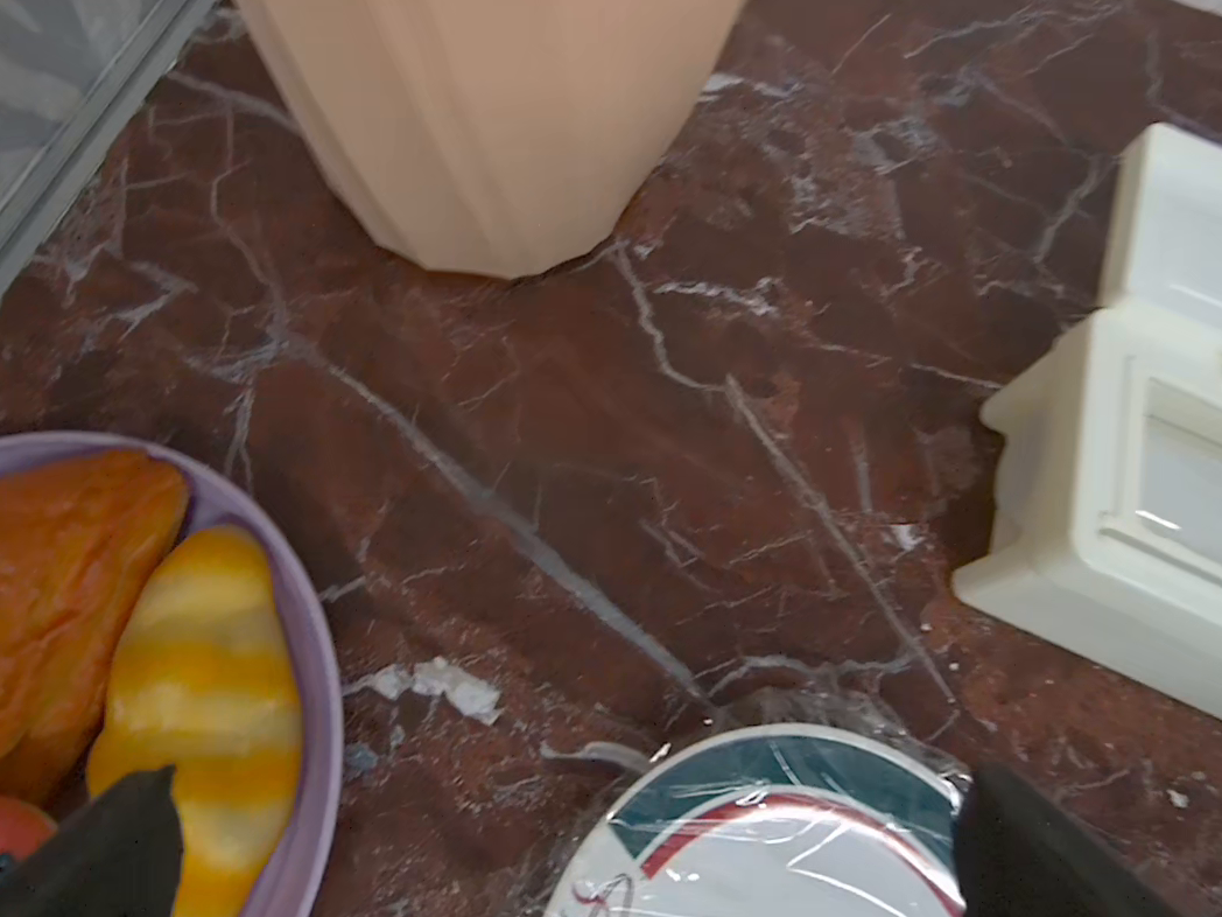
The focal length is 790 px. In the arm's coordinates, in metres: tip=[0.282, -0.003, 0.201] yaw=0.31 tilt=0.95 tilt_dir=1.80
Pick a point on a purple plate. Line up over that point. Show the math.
Purple plate: at (275, 916)
Where the gripper would land: (498, 801)
Gap right in the picture ≈ -0.063 m
Gap up in the picture ≈ -0.027 m
Picture right, in the arm's axes = (cos(yaw), sin(yaw)) = (cos(0.31), sin(0.31)) = (0.952, 0.305)
Picture up, in the arm's axes = (-sin(yaw), cos(yaw)) = (-0.305, 0.952)
Move = gap right × picture right + gap up × picture up = -0.063 × (0.952, 0.305) + (-0.027) × (-0.305, 0.952) = (-0.052, -0.045) m
Goal = tip + move = (0.282, -0.003) + (-0.052, -0.045) = (0.230, -0.048) m
Distance to move = √((-0.052)² + (-0.045)²) = 0.069 m
Lined up to begin with (within 0.02 m)? 0.069 ≥ 0.02, so no
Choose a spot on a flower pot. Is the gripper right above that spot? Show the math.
Flower pot: at (492, 41)
Where the gripper would land: (498, 801)
Gap right in the picture ≈ -0.013 m
Gap up in the picture ≈ 0.159 m
Picture right, in the arm's axes = (cos(yaw), sin(yaw)) = (cos(0.31), sin(0.31)) = (0.952, 0.305)
Picture up, in the arm's axes = (-sin(yaw), cos(yaw)) = (-0.305, 0.952)
Move = gap right × picture right + gap up × picture up = -0.013 × (0.952, 0.305) + 0.159 × (-0.305, 0.952) = (-0.061, 0.147) m
Goal = tip + move = (0.282, -0.003) + (-0.061, 0.147) = (0.221, 0.144) m
Distance to move = √((-0.061)² + 0.147²) = 0.159 m
Lined up (within 0.02 m)? 0.159 ≥ 0.02, so no
